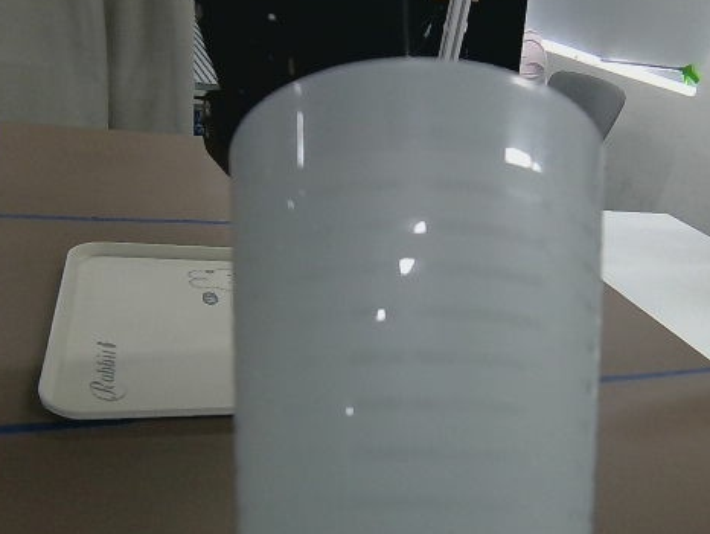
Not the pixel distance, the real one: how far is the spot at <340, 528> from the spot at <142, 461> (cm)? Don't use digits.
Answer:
forty-five centimetres
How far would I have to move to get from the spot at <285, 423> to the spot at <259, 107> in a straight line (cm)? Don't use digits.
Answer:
six centimetres
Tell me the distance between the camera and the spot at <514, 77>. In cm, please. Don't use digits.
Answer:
twelve centimetres
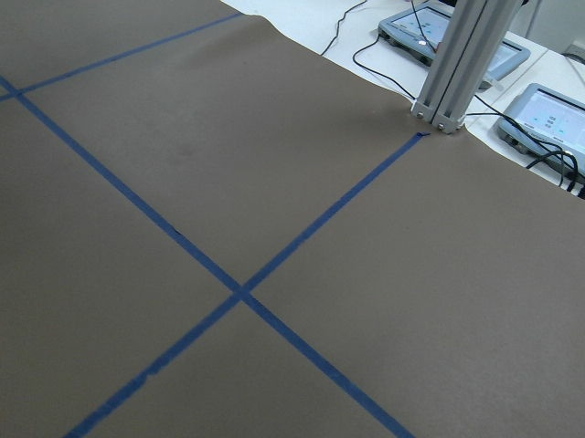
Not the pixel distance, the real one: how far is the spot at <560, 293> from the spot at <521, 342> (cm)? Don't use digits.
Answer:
nine centimetres
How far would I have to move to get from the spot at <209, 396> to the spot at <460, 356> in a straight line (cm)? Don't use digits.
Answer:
twenty-two centimetres
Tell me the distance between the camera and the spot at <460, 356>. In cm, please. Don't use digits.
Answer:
thirty-seven centimetres
